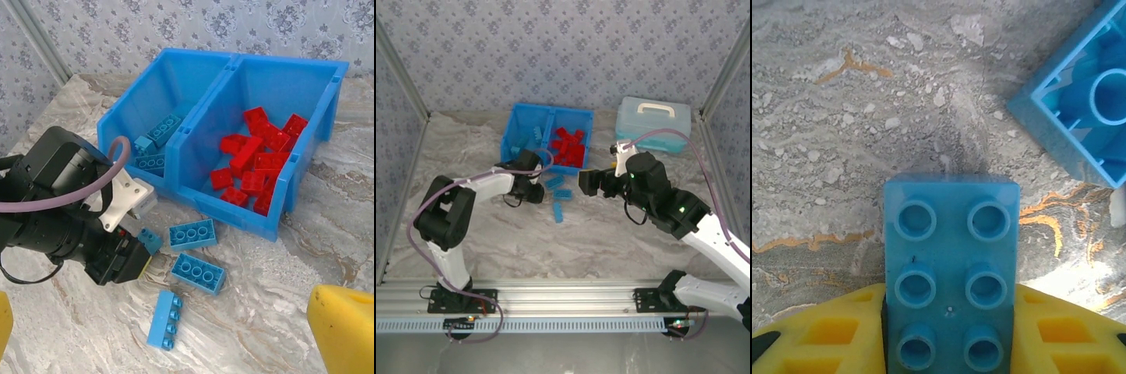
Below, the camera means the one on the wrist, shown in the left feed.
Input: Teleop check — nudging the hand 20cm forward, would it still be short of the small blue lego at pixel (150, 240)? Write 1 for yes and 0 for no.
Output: 1
